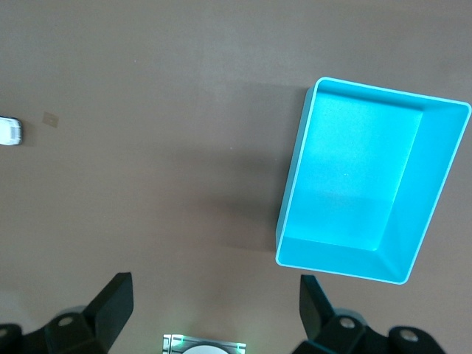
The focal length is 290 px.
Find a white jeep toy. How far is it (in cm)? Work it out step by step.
Position in the image: (11, 132)
Endpoints: (11, 118), (11, 145)
Span in the image = 145 − 118 = 27 px
True span ≈ 5.1 cm
Distance from the camera = focal length × true span ÷ span in the image = 290 × 5.1 ÷ 27 = 54.8 cm
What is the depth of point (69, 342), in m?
0.095
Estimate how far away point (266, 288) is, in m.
0.626
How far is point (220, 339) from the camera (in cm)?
66.4
